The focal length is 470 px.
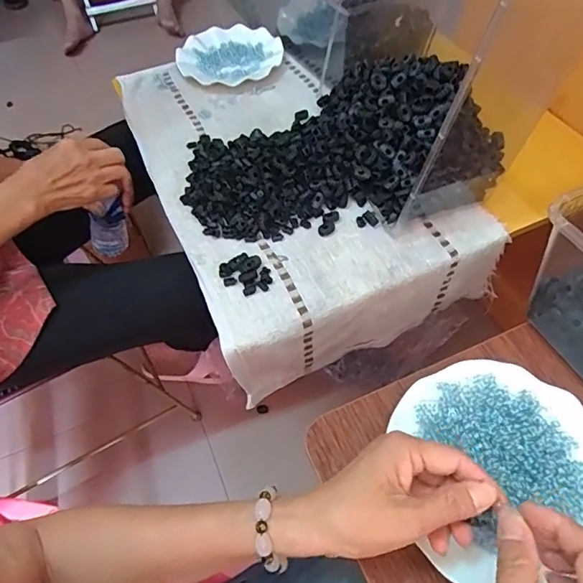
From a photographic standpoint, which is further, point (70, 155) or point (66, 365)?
point (66, 365)

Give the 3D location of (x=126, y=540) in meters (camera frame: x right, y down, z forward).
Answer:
(-0.117, 0.176, 0.335)

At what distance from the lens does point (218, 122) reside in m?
0.74

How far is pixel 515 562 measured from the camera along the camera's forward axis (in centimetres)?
26.7

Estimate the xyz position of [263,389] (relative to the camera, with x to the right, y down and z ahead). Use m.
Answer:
(-0.036, 0.127, 0.611)

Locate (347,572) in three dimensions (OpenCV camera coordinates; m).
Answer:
(0.054, 0.270, 0.455)

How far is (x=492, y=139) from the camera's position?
57.8 centimetres

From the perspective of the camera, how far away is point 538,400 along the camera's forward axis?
41.6cm

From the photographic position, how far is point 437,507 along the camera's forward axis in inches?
11.57

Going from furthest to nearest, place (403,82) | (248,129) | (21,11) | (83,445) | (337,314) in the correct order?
(21,11) → (83,445) → (248,129) → (403,82) → (337,314)

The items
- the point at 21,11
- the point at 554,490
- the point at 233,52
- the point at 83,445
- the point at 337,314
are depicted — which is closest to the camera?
the point at 554,490

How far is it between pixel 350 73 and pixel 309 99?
8.0 centimetres

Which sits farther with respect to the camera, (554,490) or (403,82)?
(403,82)

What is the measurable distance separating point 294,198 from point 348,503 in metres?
0.41

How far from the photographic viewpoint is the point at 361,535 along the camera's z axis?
28.9 centimetres

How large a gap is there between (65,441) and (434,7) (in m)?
1.03

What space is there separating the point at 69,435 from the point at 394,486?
84.1 cm

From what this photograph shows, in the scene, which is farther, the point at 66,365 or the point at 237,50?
the point at 237,50

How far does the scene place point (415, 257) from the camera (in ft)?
1.86

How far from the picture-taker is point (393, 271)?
1.837 ft

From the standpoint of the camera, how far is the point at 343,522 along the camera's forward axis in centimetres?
29.2

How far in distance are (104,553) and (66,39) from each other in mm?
1796

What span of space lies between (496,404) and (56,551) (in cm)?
36.8
